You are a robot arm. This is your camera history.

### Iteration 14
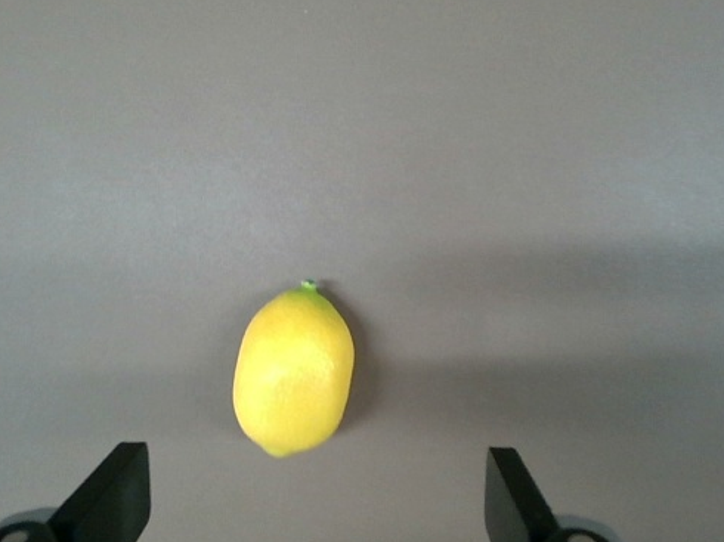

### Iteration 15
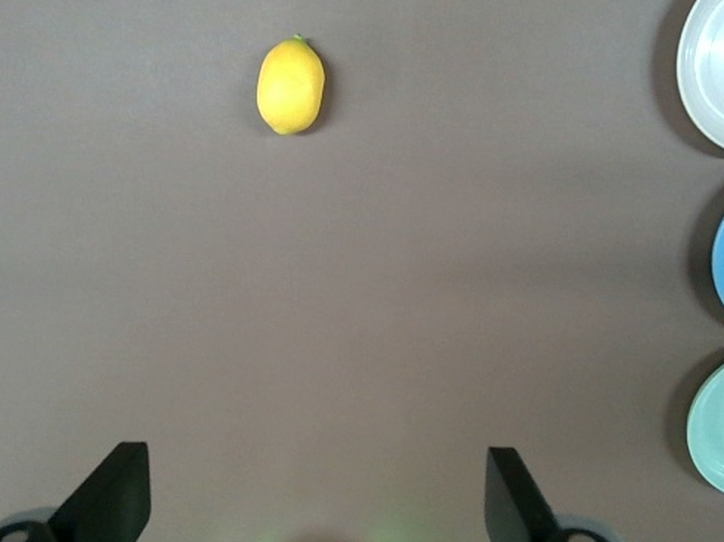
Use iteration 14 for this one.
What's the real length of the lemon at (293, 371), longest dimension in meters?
0.096 m.
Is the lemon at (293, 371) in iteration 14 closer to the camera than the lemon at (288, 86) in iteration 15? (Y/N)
Y.
